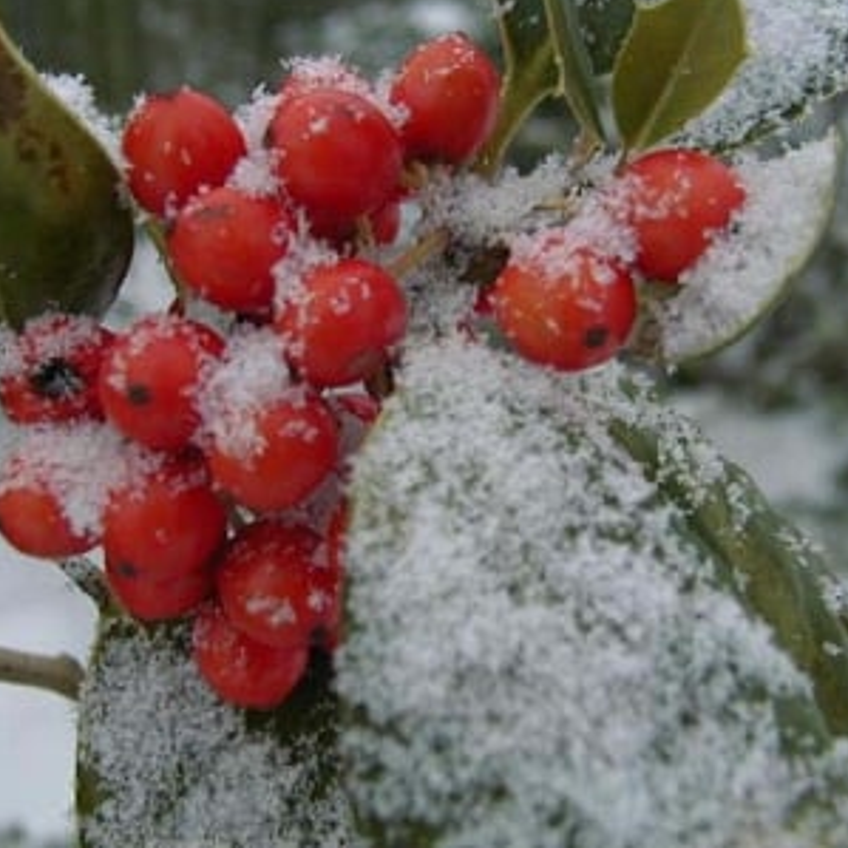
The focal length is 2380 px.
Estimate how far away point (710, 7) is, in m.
0.152
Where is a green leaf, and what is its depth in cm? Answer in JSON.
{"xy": [787, 594], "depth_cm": 15.4}
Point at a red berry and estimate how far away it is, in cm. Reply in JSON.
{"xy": [565, 304], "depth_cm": 14.4}
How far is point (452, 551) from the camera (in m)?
0.138
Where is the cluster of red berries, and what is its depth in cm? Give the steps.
Pixel: (290, 347)
Edge pixels: (46, 557), (699, 154)
Size in the image = √((699 − 46)² + (557 − 154)²) = 767 px
Physical size ≈ 4.8 cm
Depth = focal length × physical size / size in the image = 2380 × 4.8 / 767 = 14.9 cm
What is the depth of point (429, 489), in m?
0.140
